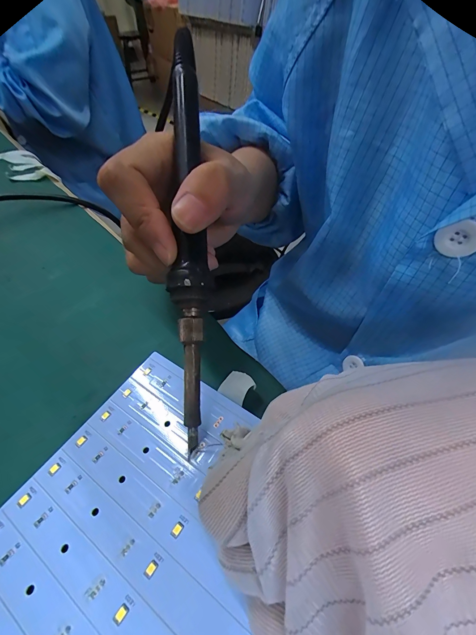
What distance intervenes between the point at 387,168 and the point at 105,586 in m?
0.254

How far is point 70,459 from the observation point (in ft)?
0.474

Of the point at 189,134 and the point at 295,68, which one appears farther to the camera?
the point at 295,68

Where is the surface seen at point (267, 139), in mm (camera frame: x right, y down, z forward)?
(25, -153, 258)

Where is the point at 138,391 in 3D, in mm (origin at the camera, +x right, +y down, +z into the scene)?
(-55, 41, 165)

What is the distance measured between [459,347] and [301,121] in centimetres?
19.3

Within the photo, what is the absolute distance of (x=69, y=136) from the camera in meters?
0.658

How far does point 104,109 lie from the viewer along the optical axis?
27.34 inches

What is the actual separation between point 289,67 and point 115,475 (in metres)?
0.274

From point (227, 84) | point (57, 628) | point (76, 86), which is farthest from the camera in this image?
point (227, 84)

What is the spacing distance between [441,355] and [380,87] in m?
0.166

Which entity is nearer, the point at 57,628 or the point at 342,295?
the point at 57,628

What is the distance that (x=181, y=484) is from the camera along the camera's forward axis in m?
0.136

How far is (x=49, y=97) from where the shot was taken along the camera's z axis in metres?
0.537

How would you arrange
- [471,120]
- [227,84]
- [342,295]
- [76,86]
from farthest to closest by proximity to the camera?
1. [227,84]
2. [76,86]
3. [342,295]
4. [471,120]

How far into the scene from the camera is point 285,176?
275 mm

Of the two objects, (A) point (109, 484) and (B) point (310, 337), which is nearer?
(A) point (109, 484)

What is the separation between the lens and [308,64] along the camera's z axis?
0.665ft

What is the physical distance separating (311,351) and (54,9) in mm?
682

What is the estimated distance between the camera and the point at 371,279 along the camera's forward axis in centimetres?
20.9

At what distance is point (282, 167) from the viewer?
27.2cm

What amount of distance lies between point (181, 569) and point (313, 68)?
28.9cm

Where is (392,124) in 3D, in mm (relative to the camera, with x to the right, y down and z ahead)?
(92, -114, 179)
